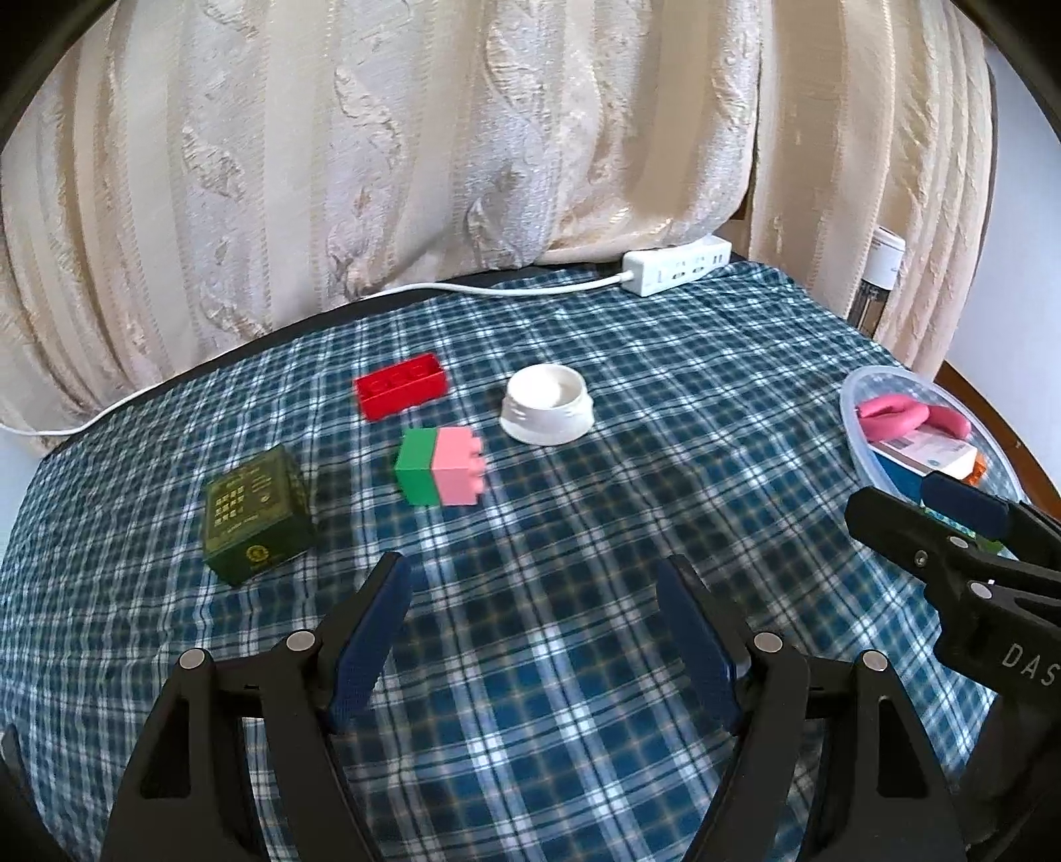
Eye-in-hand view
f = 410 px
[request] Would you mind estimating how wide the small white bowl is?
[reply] 5.8 centimetres
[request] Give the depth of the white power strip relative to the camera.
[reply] 39.2 centimetres
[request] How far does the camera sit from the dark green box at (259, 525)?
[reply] 17.6 centimetres
